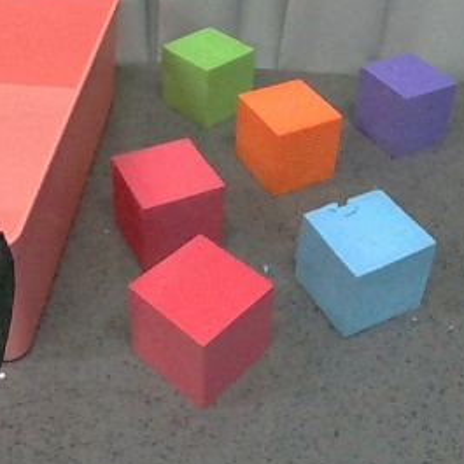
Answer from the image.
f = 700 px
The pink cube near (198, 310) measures 0.08 metres across.
